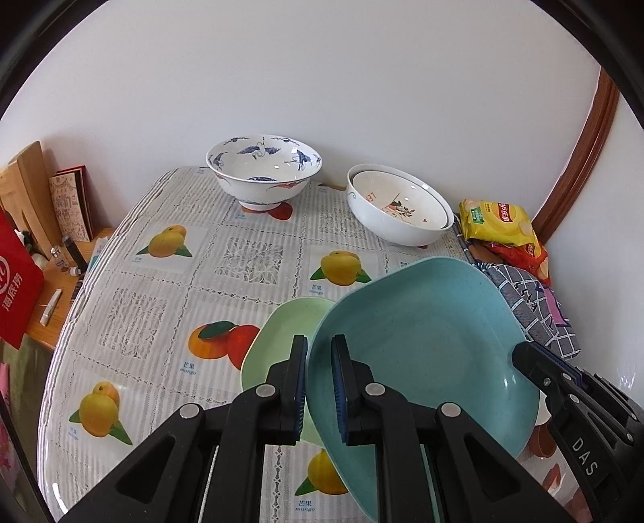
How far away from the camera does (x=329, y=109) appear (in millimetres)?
372

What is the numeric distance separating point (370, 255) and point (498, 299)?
8.99 inches

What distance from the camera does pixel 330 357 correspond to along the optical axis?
0.118 m

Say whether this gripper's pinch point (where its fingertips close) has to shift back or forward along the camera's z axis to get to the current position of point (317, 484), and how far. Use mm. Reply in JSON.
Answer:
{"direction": "forward", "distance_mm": 36}

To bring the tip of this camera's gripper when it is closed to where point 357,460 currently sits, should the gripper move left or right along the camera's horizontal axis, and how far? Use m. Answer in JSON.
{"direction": "right", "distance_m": 0.020}

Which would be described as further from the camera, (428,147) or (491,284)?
(428,147)

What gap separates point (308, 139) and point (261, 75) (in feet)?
0.519

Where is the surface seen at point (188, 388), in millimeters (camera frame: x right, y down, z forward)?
(-124, 104, 199)

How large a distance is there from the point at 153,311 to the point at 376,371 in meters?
0.245

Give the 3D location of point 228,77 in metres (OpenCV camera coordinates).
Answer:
(-0.160, -0.363, 0.309)

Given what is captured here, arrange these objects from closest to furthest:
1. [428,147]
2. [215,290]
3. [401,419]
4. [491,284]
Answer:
1. [401,419]
2. [491,284]
3. [215,290]
4. [428,147]

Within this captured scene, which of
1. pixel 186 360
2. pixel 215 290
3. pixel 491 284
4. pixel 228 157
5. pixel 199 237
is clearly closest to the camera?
pixel 491 284

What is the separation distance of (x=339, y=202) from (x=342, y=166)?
0.089m

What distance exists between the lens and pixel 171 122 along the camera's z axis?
1.173ft

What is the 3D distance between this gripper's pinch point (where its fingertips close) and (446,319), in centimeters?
8.7

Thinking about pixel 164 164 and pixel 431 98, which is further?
pixel 164 164

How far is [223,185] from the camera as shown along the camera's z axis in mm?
314

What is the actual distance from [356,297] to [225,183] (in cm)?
27.4

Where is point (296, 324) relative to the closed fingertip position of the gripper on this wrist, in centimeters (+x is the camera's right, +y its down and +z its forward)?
(-2.2, 1.0, 11.7)

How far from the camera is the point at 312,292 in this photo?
29.8 cm

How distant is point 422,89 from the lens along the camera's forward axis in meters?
0.325

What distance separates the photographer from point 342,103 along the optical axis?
0.363 m

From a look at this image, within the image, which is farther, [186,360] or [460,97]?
[460,97]

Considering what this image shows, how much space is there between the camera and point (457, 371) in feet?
0.442

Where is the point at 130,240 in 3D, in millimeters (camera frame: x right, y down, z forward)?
(-277, -58, 286)

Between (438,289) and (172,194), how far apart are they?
0.430 meters

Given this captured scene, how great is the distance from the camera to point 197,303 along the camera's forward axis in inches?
10.06
